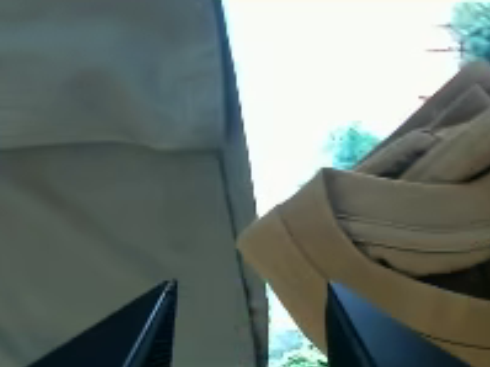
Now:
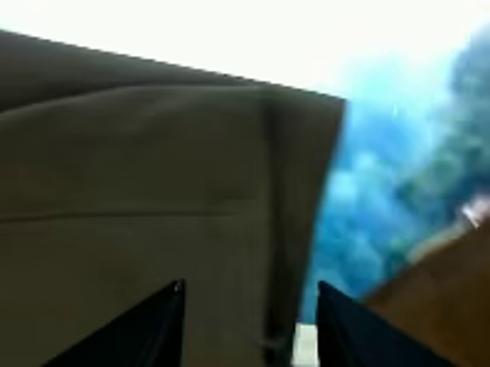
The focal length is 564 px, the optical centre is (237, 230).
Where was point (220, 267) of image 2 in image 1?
[174, 214]
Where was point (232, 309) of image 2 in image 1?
[187, 246]
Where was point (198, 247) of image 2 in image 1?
[155, 200]
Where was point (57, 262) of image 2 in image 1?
[57, 219]
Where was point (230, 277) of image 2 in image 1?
[182, 221]
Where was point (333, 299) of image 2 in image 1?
on the gripper
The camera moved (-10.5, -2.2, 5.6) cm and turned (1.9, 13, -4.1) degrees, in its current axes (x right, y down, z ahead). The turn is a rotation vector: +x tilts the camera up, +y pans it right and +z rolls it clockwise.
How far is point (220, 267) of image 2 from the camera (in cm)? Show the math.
In image 1: (174, 214)
Lens distortion: small
Without the rotation = (174, 214) rotated by (-1.9, -13, 4.1) degrees = (40, 223)
Parallax in x = 40 - 220 = -180 px
Pixels from centre = 40 - 237 = -197 px
Depth = (focal length × move right - pixels from centre × move ahead) / parallax = (564 × (-10.5) - (-197) × 5.6) / (-180) = (-5922 - (-1103.2)) / (-180) = -4818.8 / (-180) = 26.8 cm
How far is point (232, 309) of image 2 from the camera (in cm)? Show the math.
In image 1: (187, 246)
Lens distortion: small
Without the rotation = (187, 246) rotated by (-1.9, -13, 4.1) degrees = (51, 257)
Parallax in x = 51 - 232 = -181 px
Pixels from centre = 51 - 237 = -186 px
Depth = (focal length × move right - pixels from centre × move ahead) / parallax = (564 × (-10.5) - (-186) × 5.6) / (-181) = (-5922 - (-1041.6)) / (-181) = -4880.4 / (-181) = 27.0 cm
